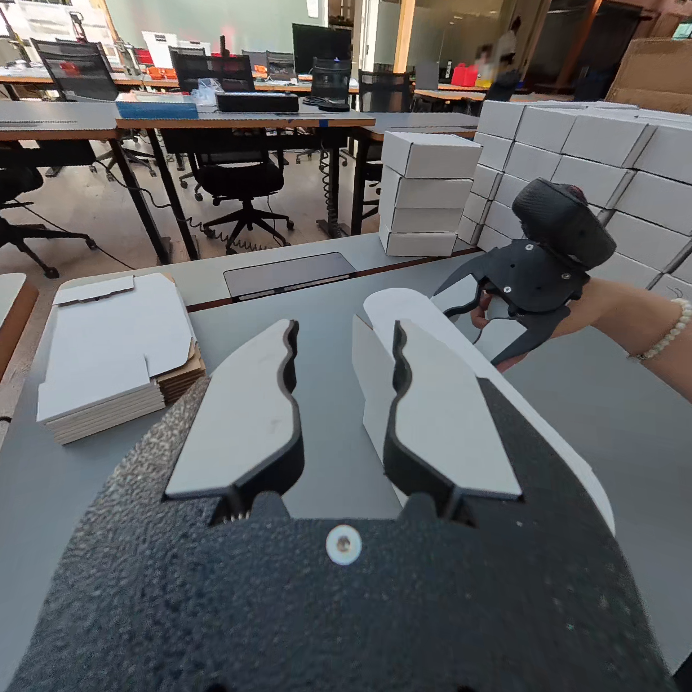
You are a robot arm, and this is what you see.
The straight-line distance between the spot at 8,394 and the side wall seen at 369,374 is 54.8 cm.
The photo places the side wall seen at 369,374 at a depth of 27.9 cm.
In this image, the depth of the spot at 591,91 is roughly 420.7 cm.
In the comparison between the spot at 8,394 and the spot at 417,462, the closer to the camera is the spot at 417,462.
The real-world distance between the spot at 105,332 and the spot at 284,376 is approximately 40.8 cm.
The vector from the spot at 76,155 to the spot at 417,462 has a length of 185.2 cm.
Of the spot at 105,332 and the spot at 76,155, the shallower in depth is the spot at 105,332.
